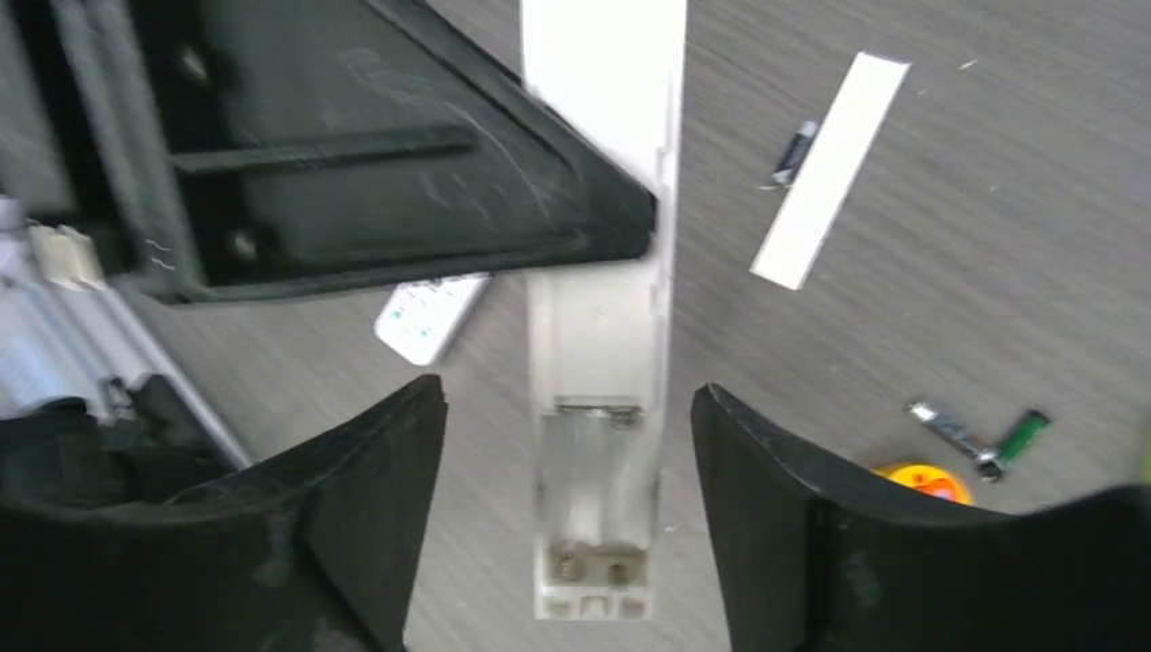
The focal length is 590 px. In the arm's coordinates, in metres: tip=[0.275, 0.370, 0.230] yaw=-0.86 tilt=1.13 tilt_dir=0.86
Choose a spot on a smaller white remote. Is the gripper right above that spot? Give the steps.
Smaller white remote: at (429, 304)
Where the gripper would land: (566, 394)
Offset right in the image ≈ -0.157 m
Offset up in the image ≈ 0.085 m
Image right, in the arm's axes = (cos(yaw), sin(yaw)) = (cos(-0.86), sin(-0.86)) = (0.652, -0.758)
Image up, in the arm's axes = (-sin(yaw), cos(yaw)) = (0.758, 0.652)
Move = offset right * image right + offset up * image up = -0.157 * (0.652, -0.758) + 0.085 * (0.758, 0.652) = (-0.038, 0.174) m
New position = tip + move = (0.275, 0.370) + (-0.038, 0.174) = (0.237, 0.544) m
Distance to move = sqrt((-0.038)^2 + 0.174^2) = 0.178 m
Lined up (within 0.02 m)? 0.178 >= 0.02, so no
